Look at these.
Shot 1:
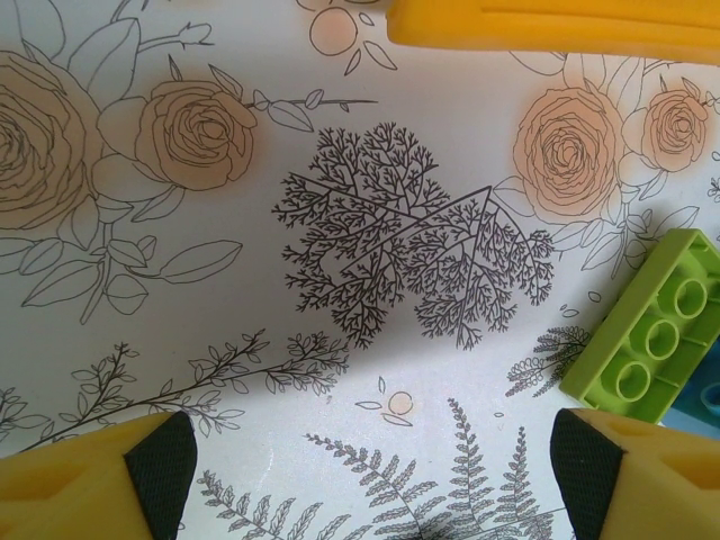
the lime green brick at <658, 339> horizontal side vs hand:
right
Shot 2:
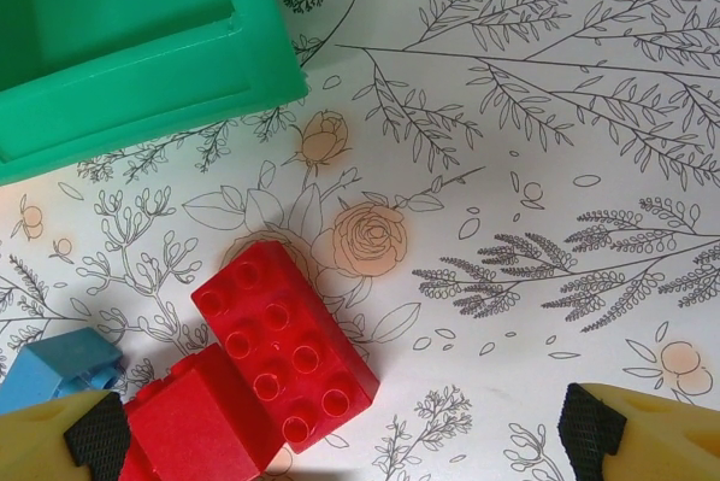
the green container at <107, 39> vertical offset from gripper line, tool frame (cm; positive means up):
+6
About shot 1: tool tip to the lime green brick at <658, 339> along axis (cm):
5
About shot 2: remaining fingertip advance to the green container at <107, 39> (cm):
13
